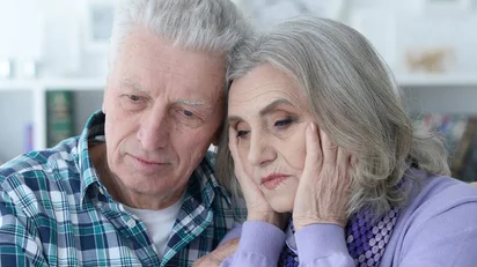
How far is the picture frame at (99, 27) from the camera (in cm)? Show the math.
Endpoints: (101, 2), (97, 52)
Physical size ~ 20.1 cm
Size in pixels = sqrt((101 - 97)**2 + (52 - 2)**2) = 50 px
Focal length ~ 860 px
Depth = focal length * physical size / size in pixels = 860 * 20.1 / 50 = 345.7 cm
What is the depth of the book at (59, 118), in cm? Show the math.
Endpoints: (52, 90), (52, 146)
Physical size ~ 21.4 cm
Size in pixels = 146 - 90 = 56 px
Depth = focal length * physical size / size in pixels = 860 * 21.4 / 56 = 328.6 cm
